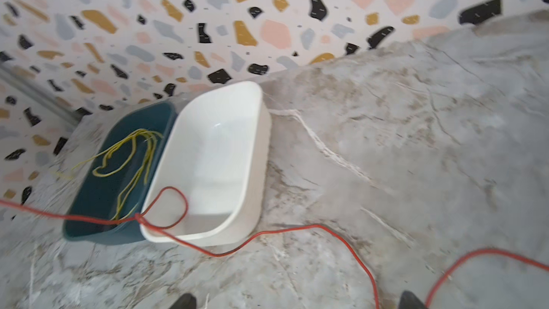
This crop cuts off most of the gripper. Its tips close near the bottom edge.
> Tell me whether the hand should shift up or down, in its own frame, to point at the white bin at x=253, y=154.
The gripper should go down.
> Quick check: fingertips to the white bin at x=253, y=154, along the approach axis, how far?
Roughly 0.240 meters ahead of the tips.
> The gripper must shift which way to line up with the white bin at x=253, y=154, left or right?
Going by the photo, left.
